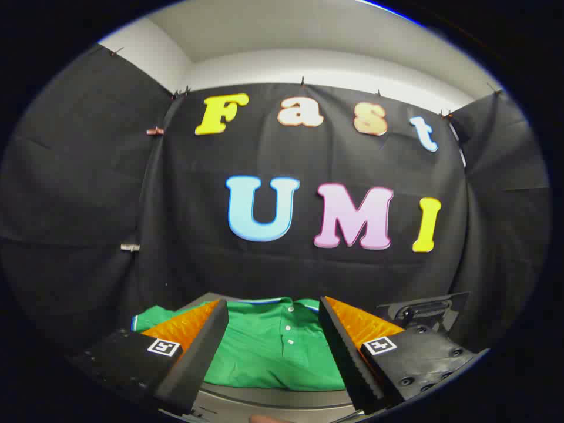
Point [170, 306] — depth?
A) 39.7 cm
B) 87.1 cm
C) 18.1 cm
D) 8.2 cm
B
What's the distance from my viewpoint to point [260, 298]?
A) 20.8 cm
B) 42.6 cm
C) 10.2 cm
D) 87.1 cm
D
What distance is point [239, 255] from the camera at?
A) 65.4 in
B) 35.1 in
B
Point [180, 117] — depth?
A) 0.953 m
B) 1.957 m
A
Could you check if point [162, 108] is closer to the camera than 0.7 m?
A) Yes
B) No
B
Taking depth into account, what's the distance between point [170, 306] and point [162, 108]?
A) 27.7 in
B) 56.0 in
B
